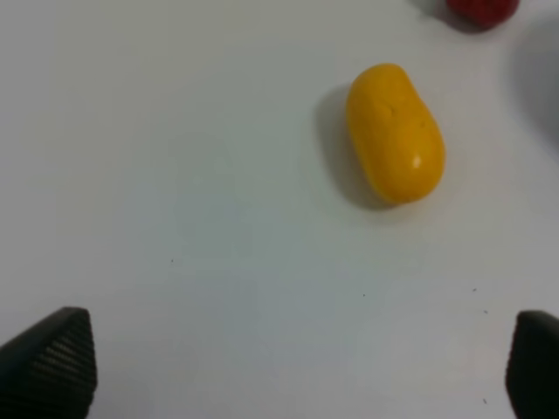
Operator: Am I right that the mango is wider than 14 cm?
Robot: No
